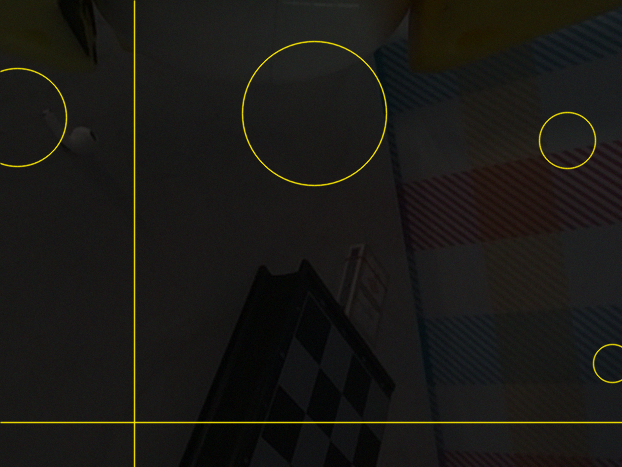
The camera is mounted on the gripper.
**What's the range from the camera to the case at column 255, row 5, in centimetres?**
8.1 centimeters from the camera.

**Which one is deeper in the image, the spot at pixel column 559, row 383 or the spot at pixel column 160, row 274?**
The more distant is the spot at pixel column 559, row 383.

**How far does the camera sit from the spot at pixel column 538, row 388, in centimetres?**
Approximately 74.5 centimeters.

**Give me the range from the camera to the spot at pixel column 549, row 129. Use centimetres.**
The camera is 71.6 centimeters from the spot at pixel column 549, row 129.

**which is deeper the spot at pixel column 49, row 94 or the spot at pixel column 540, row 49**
The spot at pixel column 540, row 49 is farther.

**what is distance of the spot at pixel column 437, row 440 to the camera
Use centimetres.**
Depth: 81.5 centimeters.

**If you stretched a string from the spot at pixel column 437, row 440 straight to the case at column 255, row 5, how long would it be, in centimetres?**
Somewhere around 81.3 centimeters.

